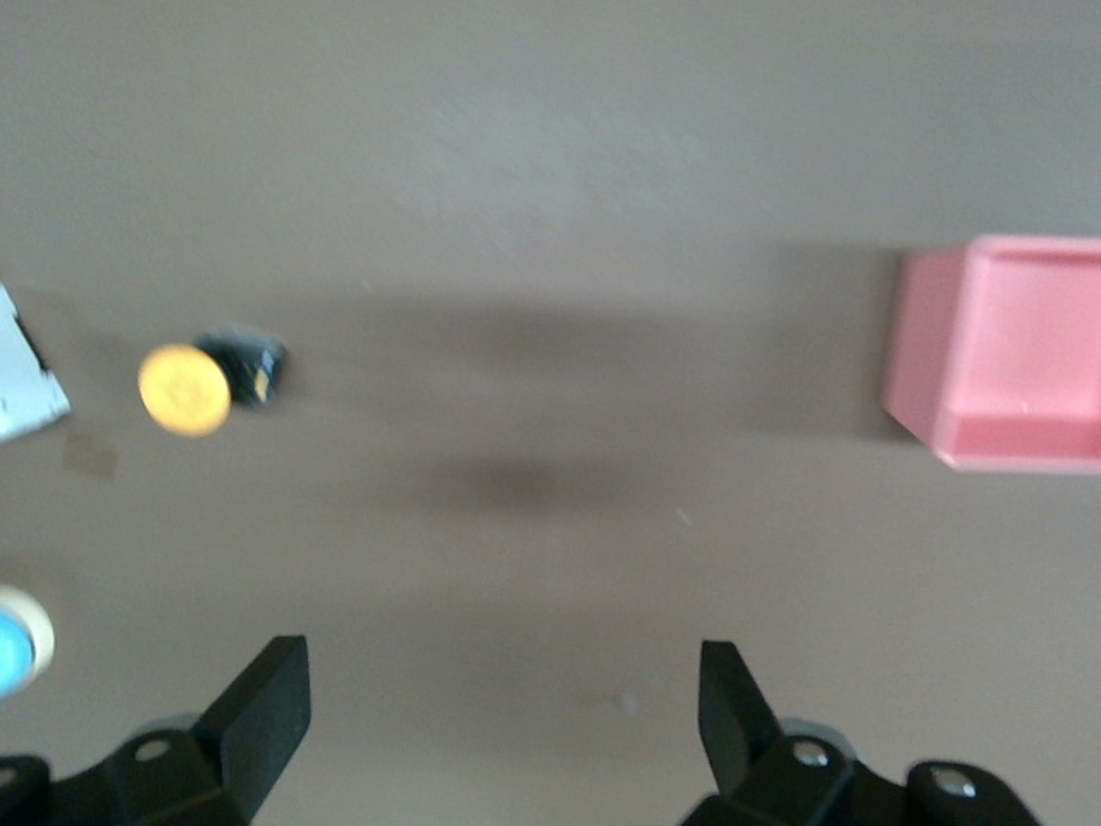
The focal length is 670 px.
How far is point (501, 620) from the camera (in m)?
0.422
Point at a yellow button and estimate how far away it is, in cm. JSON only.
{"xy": [184, 389], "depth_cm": 30.1}
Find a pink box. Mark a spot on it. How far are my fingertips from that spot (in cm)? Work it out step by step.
Where the fingertips would meet: pixel (511, 658), depth: about 16.4 cm
Pink box: pixel (1007, 351), depth: about 38.5 cm
Forward = object depth - fingertip depth = 38.5 - 16.4 = 22.1 cm
Right of the fingertips: about 27.5 cm
Down from the fingertips: about -9.7 cm
Distance = sqrt(forward^2 + right^2 + down^2) = sqrt(22.1^2 + 27.5^2 + (-9.7)^2) = 36.6 cm
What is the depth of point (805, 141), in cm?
35.4
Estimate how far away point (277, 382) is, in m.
0.380
